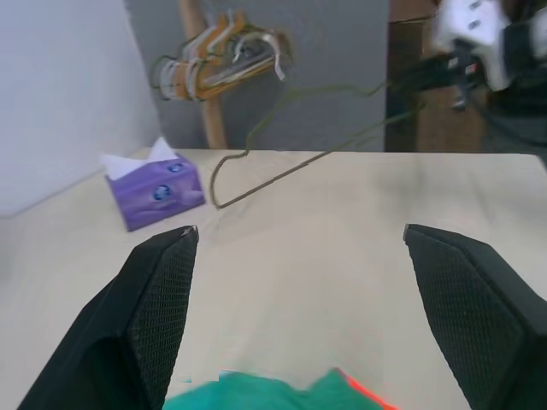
Judging by eye, the spot at pixel <517, 215> is 14.9 in from the camera.
Along the camera's viewing axis, the spot at pixel <147, 56> is 30.8 in out.
The scene depth at the spot at pixel <143, 232> is 17.7 in.
Of the spot at pixel <185, 175> and the spot at pixel <171, 267>, the lower depth value goes to the spot at pixel <171, 267>.
For the spot at pixel <155, 283> versus the spot at pixel <132, 241>, the deeper object is the spot at pixel <132, 241>.
The distance separating the spot at pixel <517, 215> and the spot at pixel <147, 56> is roughly 31.1 in.
